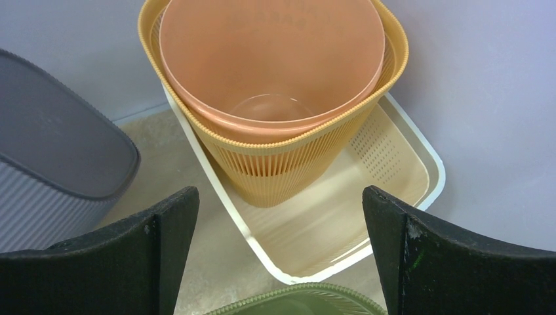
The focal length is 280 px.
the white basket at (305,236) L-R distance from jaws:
right 42 millimetres
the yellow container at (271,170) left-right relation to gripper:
left
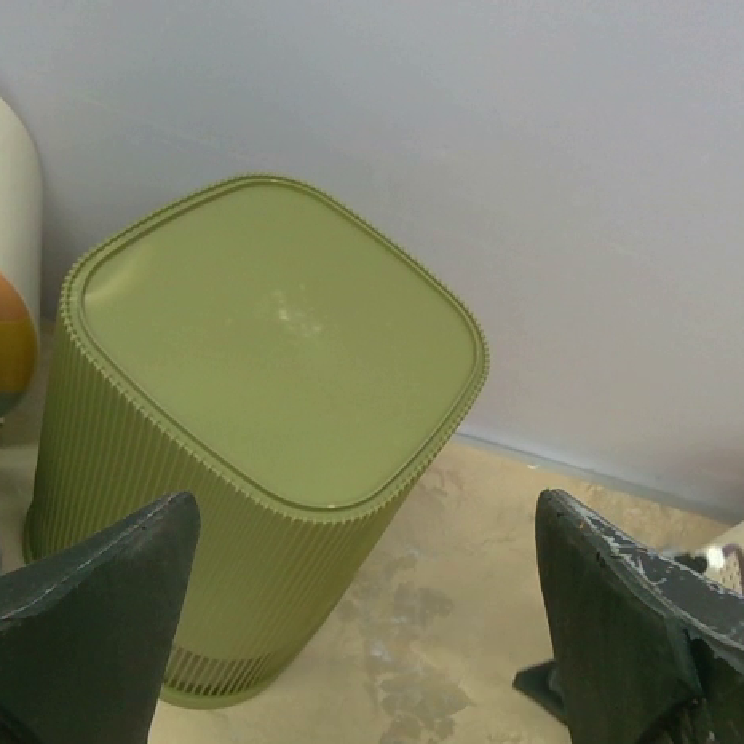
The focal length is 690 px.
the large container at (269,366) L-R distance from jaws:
left 61 millimetres
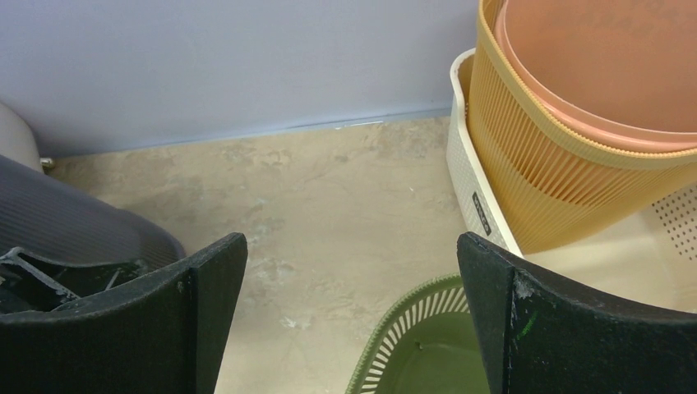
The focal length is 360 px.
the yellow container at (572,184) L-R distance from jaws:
right 182 millimetres
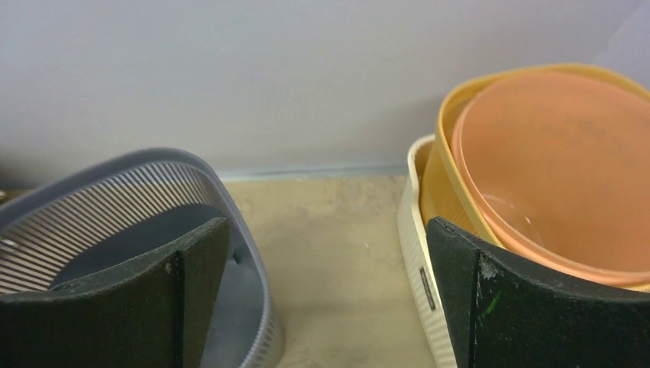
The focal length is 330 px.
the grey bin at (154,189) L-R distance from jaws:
left 196 millimetres
